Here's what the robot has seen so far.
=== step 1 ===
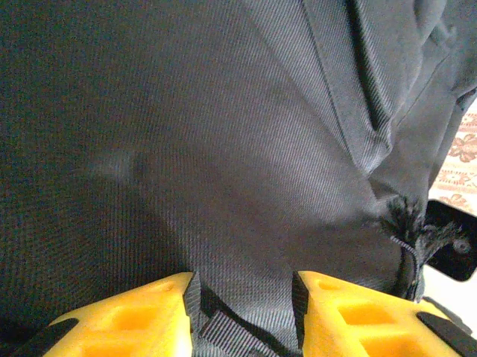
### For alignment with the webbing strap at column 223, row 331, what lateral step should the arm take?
0.7 cm left

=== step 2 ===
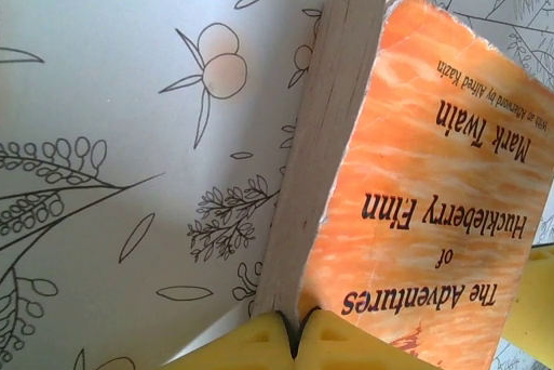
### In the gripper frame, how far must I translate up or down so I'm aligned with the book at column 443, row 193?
2.2 cm up

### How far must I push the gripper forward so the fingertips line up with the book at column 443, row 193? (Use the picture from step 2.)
2.6 cm

